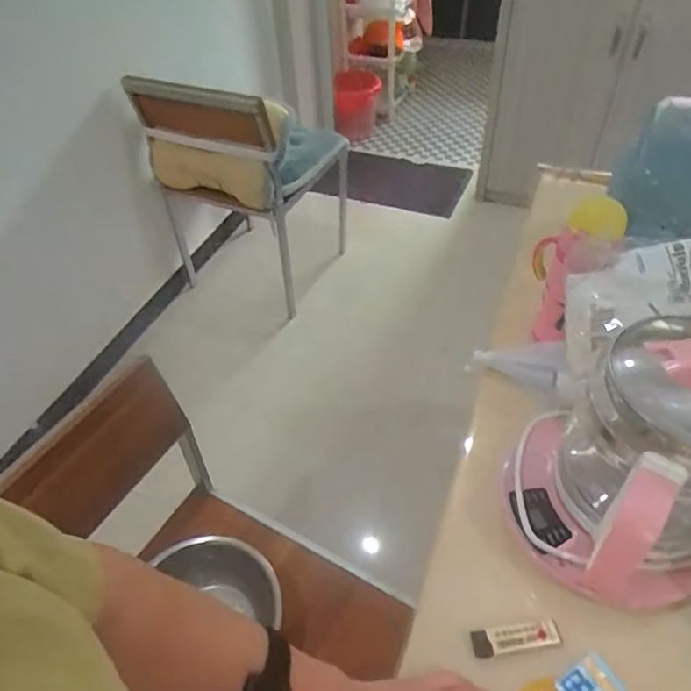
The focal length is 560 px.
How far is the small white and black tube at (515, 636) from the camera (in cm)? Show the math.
Endpoints: (471, 645), (558, 632)
Real size ~ 8.0 cm
Apparent size = sqrt((558 - 471)**2 + (645 - 632)**2) = 88 px
Distance = focal length * real size / apparent size = 560 * 8.0 / 88 = 50.9 cm
